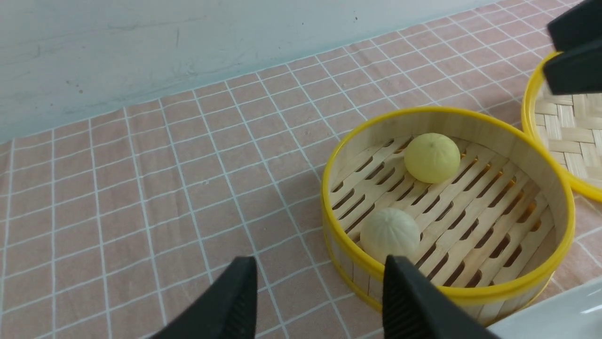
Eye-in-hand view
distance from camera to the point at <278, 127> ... 22.0 inches.
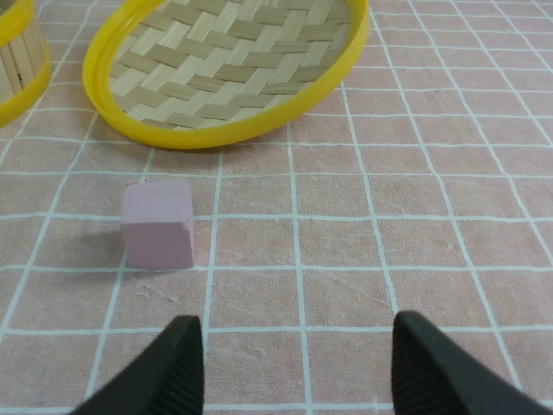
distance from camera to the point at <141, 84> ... 16.3 inches.
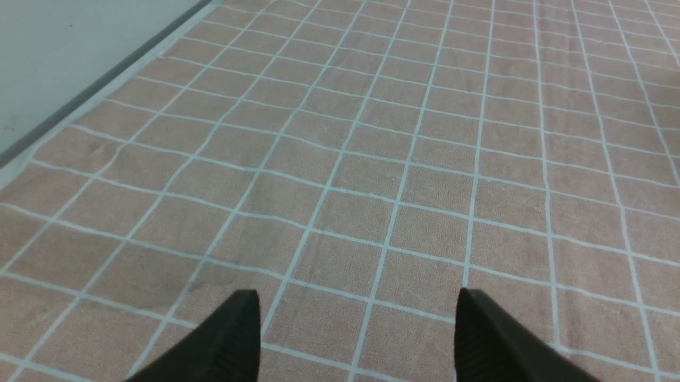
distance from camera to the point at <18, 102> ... 13.5 inches.
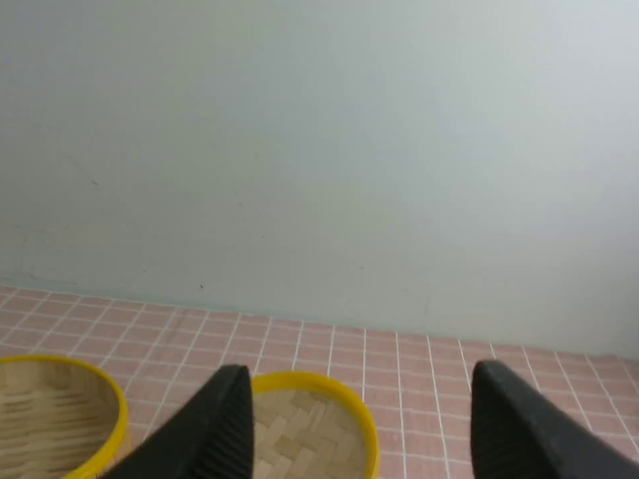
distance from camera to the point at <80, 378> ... 26.9 inches.
